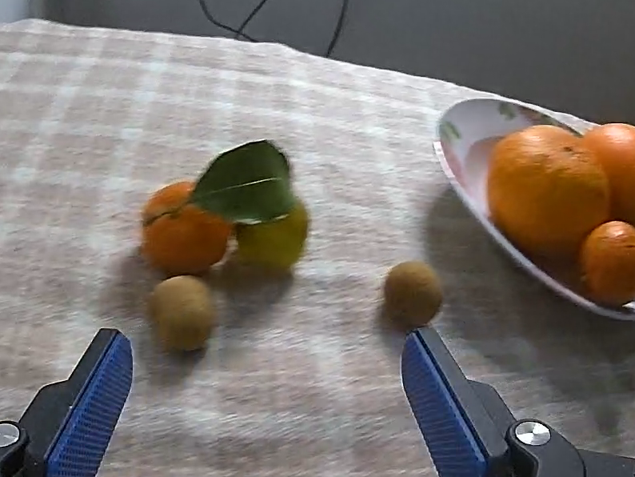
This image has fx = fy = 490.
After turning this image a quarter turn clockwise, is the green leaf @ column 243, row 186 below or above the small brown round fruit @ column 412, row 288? above
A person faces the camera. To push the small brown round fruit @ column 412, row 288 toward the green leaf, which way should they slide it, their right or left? right
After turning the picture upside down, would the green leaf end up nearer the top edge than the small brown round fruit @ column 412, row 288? no
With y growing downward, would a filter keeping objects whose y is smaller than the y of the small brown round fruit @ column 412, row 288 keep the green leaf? yes
